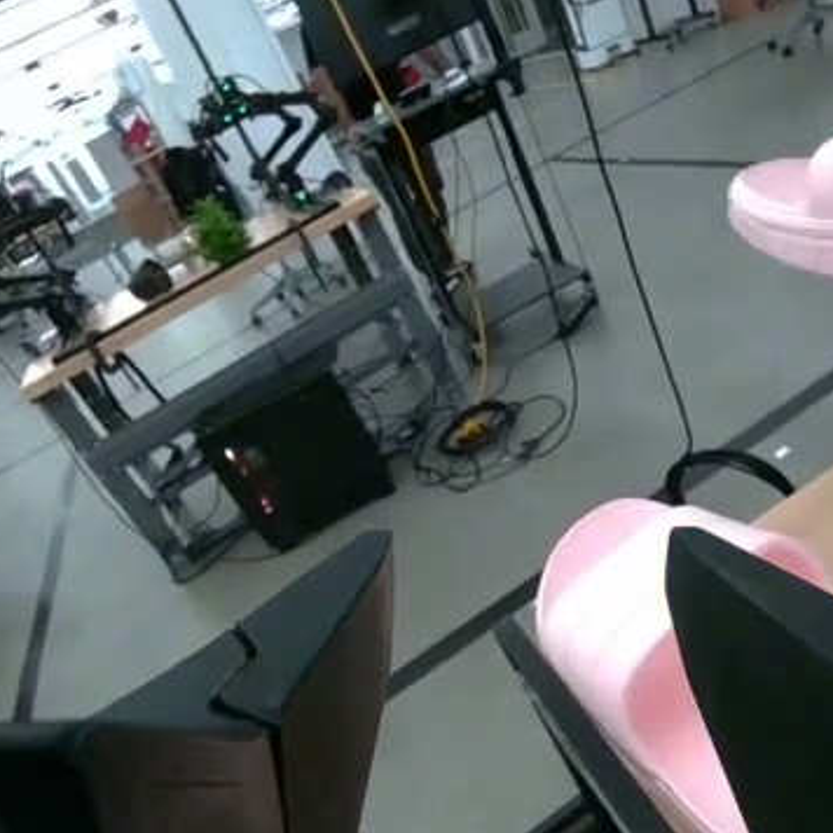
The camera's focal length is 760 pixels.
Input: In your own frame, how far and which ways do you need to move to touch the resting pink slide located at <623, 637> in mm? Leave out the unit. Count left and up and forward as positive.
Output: (-48, -106, +127)
